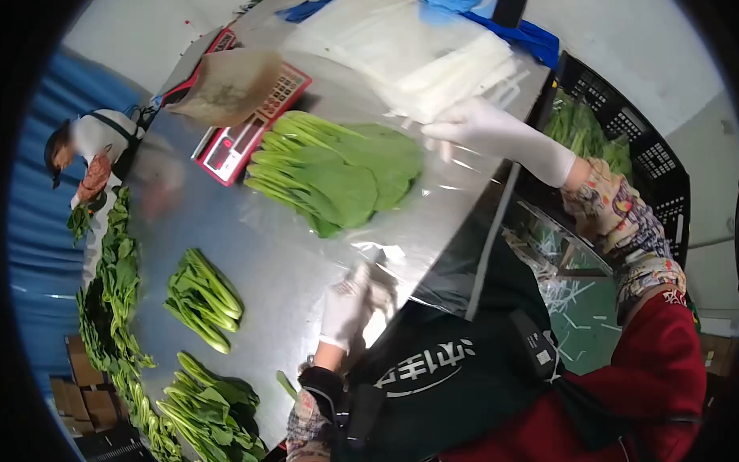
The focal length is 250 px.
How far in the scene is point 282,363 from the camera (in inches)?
15.89

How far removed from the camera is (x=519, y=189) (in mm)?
583

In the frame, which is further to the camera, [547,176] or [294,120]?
[294,120]

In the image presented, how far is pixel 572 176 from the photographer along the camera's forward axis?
18.2 cm

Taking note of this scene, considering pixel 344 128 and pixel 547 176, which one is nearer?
pixel 547 176

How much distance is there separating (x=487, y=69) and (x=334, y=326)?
0.553 meters

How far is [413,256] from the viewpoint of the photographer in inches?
15.26

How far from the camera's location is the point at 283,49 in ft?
1.836

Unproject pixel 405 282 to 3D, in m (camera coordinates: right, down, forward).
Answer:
(0.057, 0.081, 0.381)

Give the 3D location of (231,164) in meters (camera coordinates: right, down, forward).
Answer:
(-0.295, -0.143, 0.450)

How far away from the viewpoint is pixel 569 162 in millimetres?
180

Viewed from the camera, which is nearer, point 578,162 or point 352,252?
point 578,162

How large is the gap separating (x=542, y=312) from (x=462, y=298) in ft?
0.542

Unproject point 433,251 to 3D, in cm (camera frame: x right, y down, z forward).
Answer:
(10.2, 3.4, 38.5)

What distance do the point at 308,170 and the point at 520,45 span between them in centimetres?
58.9

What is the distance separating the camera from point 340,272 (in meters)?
0.399

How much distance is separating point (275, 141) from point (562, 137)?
0.717 meters

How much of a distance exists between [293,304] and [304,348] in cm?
8.4

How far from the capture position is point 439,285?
1.198 ft

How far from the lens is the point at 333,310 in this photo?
0.295 meters

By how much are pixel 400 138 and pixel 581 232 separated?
30.2cm
